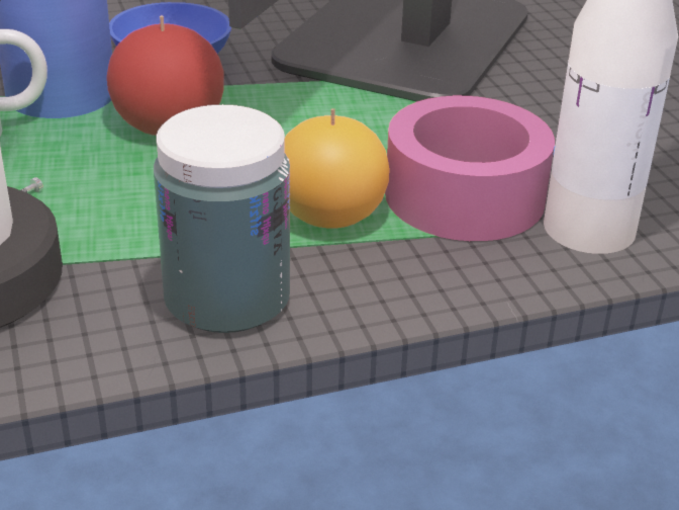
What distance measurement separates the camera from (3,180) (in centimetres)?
61.6

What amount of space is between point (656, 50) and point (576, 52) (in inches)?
1.82

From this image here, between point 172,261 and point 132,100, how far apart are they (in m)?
0.200

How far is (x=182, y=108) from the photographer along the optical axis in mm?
759

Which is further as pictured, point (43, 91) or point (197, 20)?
point (197, 20)

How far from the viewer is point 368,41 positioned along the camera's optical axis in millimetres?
921

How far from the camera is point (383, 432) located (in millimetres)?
1559

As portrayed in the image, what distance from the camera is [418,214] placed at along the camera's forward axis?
27.58 inches

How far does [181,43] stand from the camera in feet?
2.488

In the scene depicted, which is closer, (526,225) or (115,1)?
(526,225)

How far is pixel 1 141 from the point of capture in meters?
0.786

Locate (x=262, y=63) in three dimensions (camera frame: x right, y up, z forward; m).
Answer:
(-0.063, 0.157, 0.907)

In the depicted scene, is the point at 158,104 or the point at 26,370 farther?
the point at 158,104

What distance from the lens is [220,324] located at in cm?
60.7

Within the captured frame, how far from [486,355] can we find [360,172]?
0.133 meters

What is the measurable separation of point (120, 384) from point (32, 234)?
110mm

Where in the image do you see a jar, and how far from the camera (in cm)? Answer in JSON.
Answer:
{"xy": [223, 217], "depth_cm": 56.7}

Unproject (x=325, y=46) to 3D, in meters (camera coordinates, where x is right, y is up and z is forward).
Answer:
(-0.011, 0.173, 0.912)
